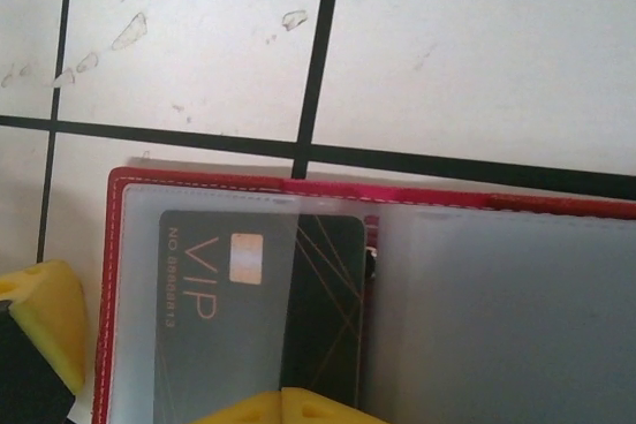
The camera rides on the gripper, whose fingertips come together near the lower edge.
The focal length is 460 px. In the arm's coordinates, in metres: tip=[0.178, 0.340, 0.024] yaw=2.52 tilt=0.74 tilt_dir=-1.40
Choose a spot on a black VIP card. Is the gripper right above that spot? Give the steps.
Black VIP card: at (252, 286)
Where the gripper would land: (305, 403)
Gap right in the picture ≈ -0.012 m
Gap up in the picture ≈ 0.026 m
Picture right, in the arm's axes = (cos(yaw), sin(yaw)) = (cos(2.52), sin(2.52)) = (-0.813, 0.582)
Picture up, in the arm's axes = (-sin(yaw), cos(yaw)) = (-0.582, -0.813)
Move = gap right * picture right + gap up * picture up = -0.012 * (-0.813, 0.582) + 0.026 * (-0.582, -0.813) = (-0.005, -0.028) m
Target = tip + move = (0.178, 0.340) + (-0.005, -0.028) = (0.173, 0.312) m
Distance to move = sqrt((-0.005)^2 + (-0.028)^2) = 0.028 m
Lined up (within 0.02 m)? 0.028 >= 0.02, so no
